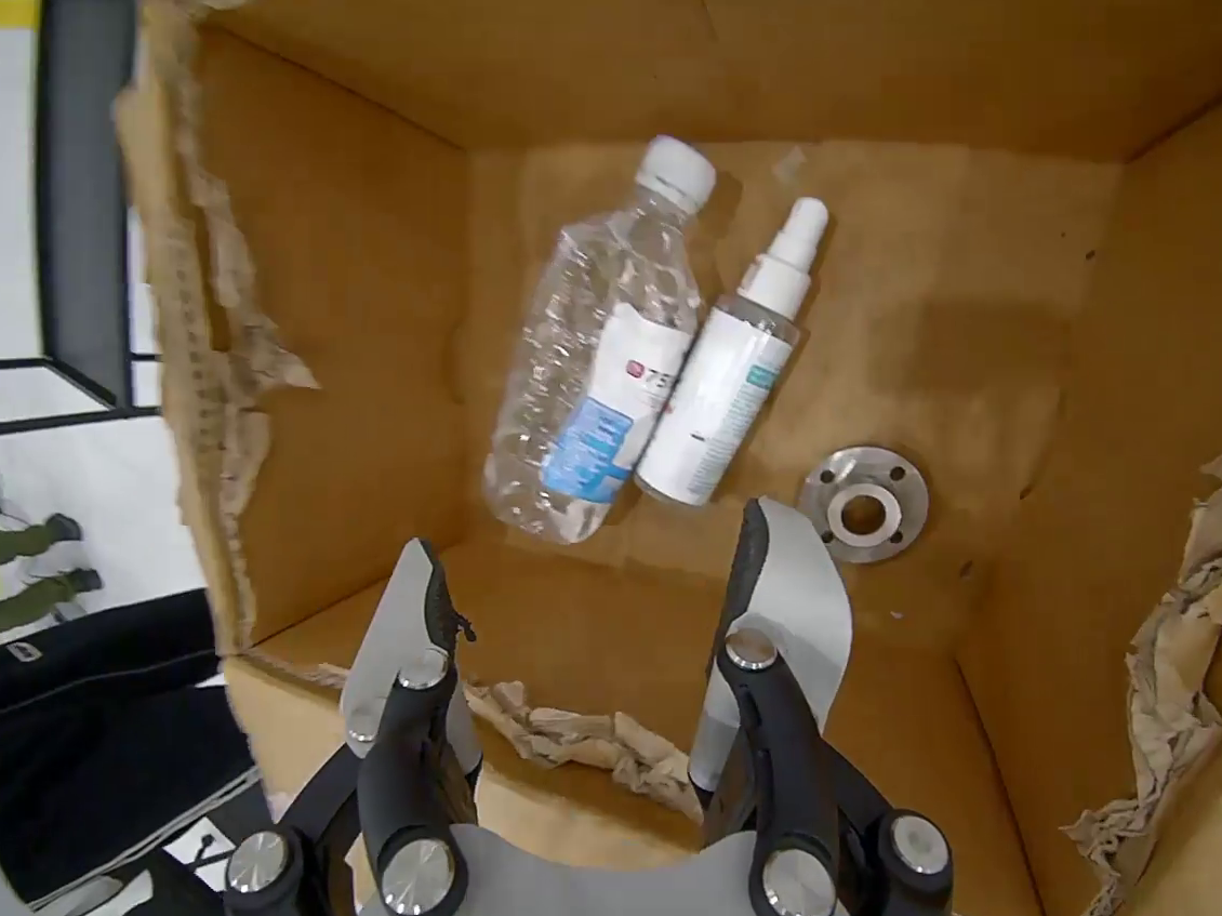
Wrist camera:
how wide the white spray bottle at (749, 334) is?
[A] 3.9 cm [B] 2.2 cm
[A] 3.9 cm
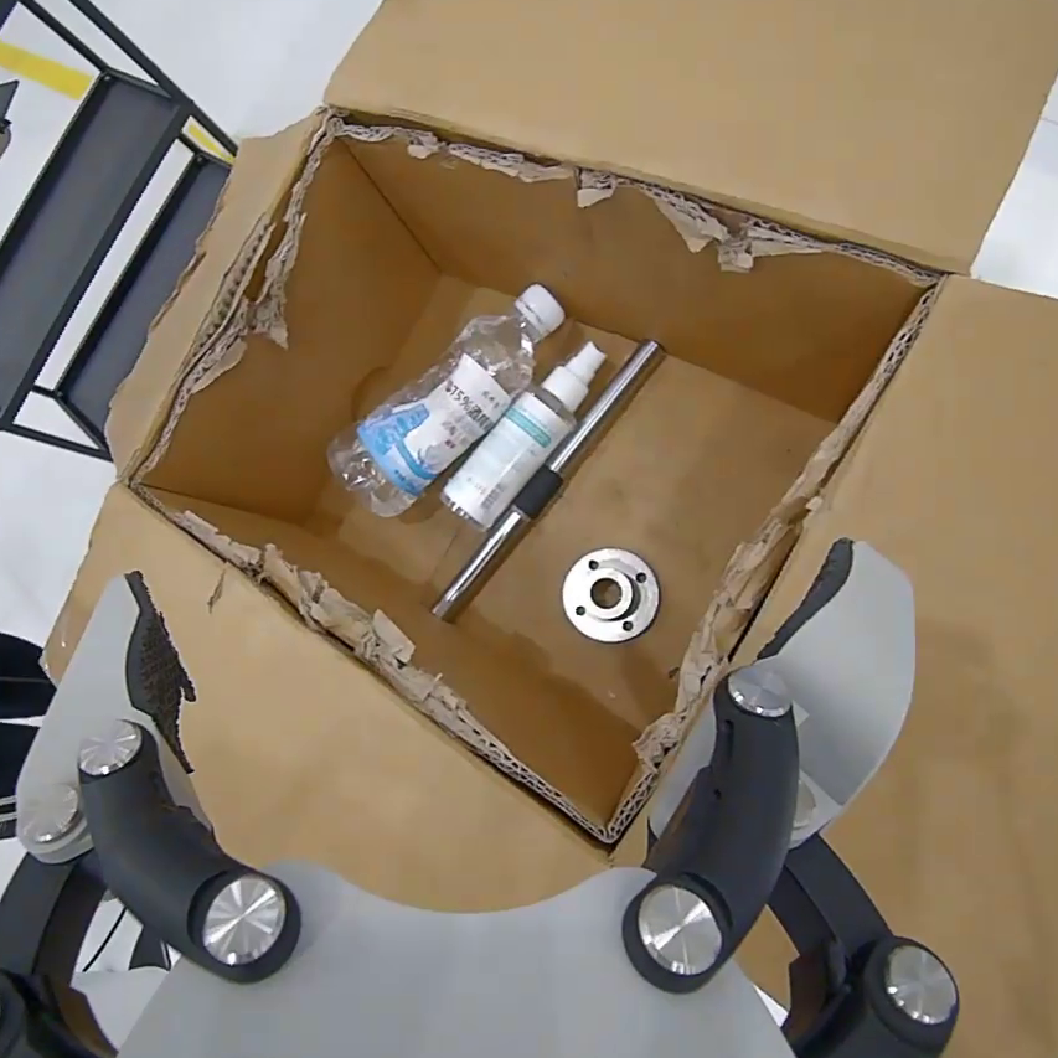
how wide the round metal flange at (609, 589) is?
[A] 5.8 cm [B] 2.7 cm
[A] 5.8 cm
